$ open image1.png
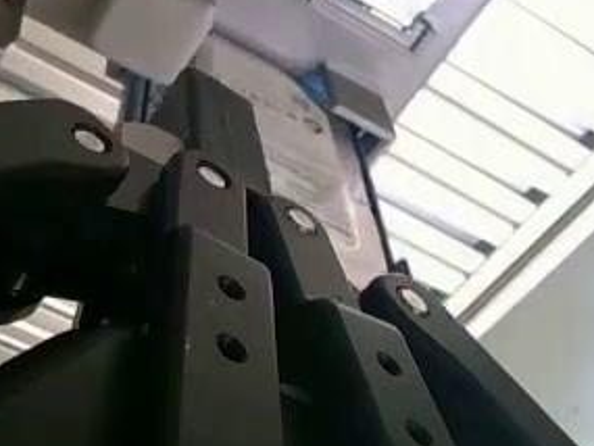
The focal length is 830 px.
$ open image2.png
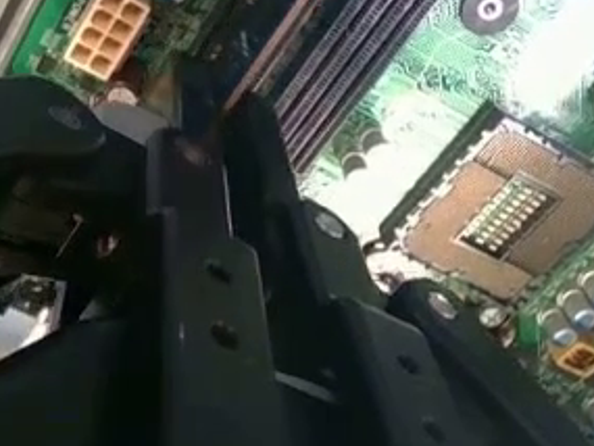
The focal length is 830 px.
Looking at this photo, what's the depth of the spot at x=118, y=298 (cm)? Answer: 10.2 cm
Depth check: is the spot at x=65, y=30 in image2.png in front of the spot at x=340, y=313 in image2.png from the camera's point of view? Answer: no
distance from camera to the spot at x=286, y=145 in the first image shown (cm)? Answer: 32.1 cm
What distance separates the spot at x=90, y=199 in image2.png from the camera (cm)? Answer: 11.0 cm
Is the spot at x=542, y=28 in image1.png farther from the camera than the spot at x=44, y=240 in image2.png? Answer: yes
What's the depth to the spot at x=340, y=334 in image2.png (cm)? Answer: 9.6 cm
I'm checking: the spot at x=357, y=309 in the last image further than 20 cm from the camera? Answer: no
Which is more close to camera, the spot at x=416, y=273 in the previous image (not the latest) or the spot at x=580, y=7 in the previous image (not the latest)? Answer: the spot at x=580, y=7 in the previous image (not the latest)
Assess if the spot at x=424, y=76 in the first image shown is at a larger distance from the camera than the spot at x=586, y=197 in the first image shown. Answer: no
